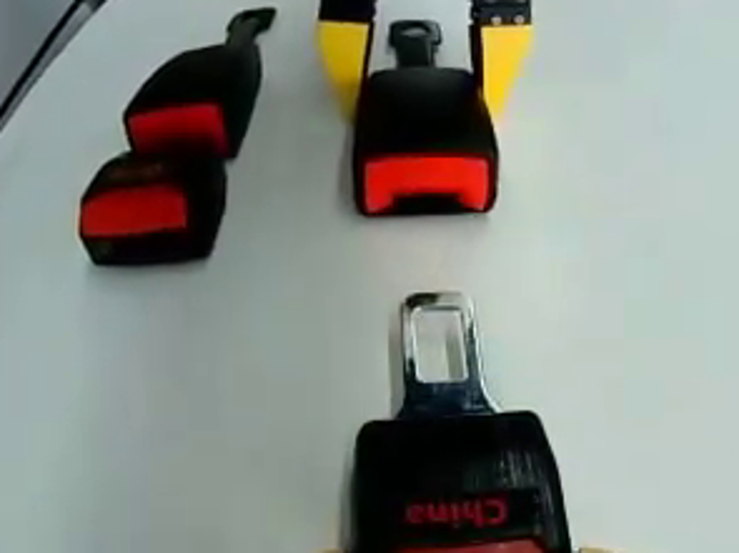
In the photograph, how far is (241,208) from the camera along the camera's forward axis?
20.7 centimetres

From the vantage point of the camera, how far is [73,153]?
0.248m

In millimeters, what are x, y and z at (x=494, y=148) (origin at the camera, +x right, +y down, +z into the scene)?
(43, -45, 179)

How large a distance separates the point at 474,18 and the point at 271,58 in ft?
0.433

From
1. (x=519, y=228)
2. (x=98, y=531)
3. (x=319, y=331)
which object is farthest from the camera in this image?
(x=519, y=228)

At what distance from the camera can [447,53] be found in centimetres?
27.7

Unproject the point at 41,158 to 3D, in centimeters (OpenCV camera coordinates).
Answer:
(-18.4, -6.9, 25.1)

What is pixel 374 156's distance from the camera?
7.03 inches

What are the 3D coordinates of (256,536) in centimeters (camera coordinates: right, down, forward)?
(-3.2, 6.9, 12.9)

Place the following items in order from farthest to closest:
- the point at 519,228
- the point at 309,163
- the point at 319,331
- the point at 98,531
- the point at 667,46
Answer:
the point at 667,46 → the point at 309,163 → the point at 519,228 → the point at 319,331 → the point at 98,531

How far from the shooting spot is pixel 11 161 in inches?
10.06

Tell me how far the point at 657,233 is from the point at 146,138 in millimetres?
213

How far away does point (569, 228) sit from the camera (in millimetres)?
192

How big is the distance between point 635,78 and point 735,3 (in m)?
0.249

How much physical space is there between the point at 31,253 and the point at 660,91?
1.088 ft

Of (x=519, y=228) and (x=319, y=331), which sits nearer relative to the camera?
(x=319, y=331)

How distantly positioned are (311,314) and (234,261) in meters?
0.040

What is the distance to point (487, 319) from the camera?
0.168 meters

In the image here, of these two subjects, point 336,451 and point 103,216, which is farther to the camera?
point 103,216

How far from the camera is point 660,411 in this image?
14.3cm

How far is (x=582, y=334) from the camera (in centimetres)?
16.2

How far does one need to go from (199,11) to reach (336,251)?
27.8cm

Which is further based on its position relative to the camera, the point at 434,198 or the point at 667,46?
the point at 667,46
